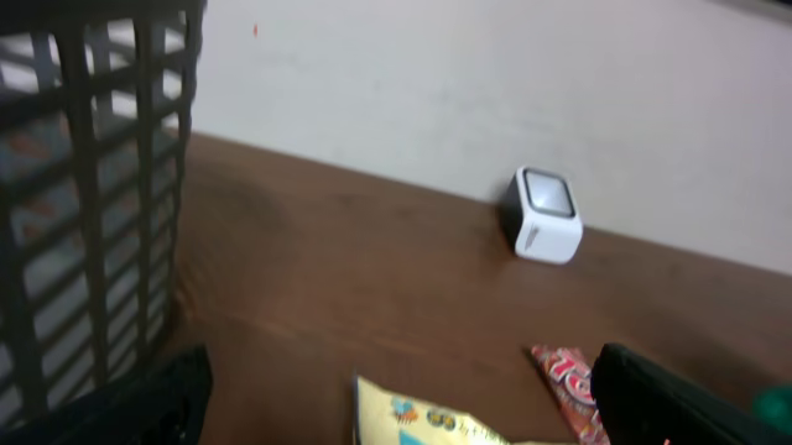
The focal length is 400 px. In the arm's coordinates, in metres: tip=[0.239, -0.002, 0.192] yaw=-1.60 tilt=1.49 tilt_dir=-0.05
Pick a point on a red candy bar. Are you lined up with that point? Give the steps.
Red candy bar: pixel (564, 368)
Going straight down, the gripper lands: below the picture
Gap right in the picture ≈ 0.203 m
Gap up in the picture ≈ 0.178 m
Picture right, in the arm's axes = (cos(yaw), sin(yaw)) = (cos(-1.60), sin(-1.60)) = (-0.029, -1.000)
Picture up, in the arm's axes = (-sin(yaw), cos(yaw)) = (1.000, -0.029)
Move = gap right · picture right + gap up · picture up = 0.203 · (-0.029, -1.000) + 0.178 · (1.000, -0.029) = (0.172, -0.208) m
New position = tip + move = (0.239, -0.002) + (0.172, -0.208) = (0.411, -0.210) m
Length of the move = √(0.172² + (-0.208)²) = 0.270 m
Lined up (within 0.02 m)? 0.270 ≥ 0.02, so no
